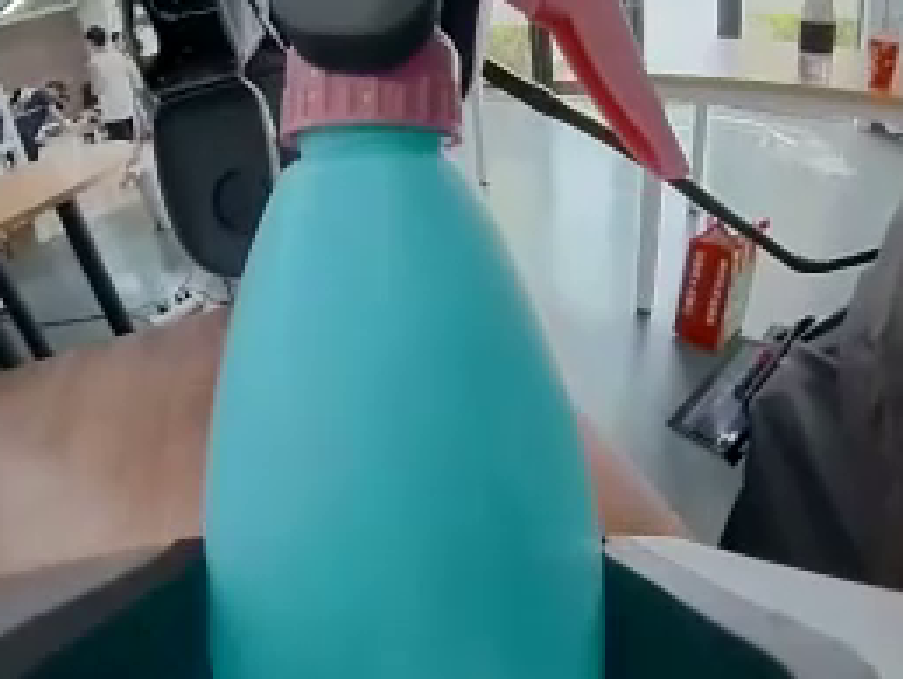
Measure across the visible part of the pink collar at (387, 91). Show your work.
True size ~ 3.3 cm
Opposite edges: (284, 94), (455, 90)
Apparent size = sqrt((455 - 284)**2 + (94 - 90)**2) = 171 px
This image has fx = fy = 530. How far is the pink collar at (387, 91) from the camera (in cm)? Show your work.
Distance = focal length * true size / apparent size = 530 * 3.3 / 171 = 10.2 cm
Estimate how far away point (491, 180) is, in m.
2.84
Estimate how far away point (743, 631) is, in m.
0.06
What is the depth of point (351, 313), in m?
0.09
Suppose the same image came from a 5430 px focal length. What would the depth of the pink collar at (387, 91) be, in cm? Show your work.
Distance = focal length * true size / apparent size = 5430 * 3.3 / 171 = 104.8 cm
